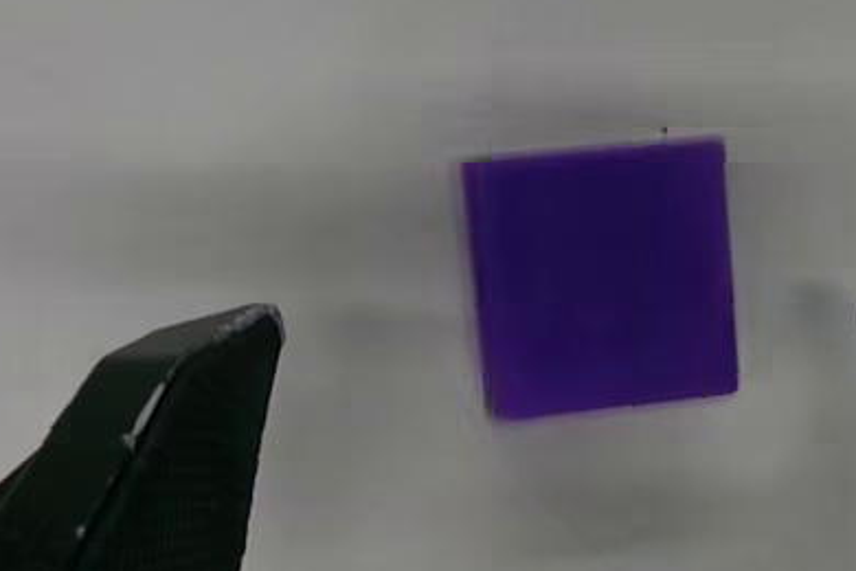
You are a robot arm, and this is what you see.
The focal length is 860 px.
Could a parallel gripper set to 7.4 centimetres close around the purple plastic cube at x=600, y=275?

yes

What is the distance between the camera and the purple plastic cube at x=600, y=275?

10.6 centimetres

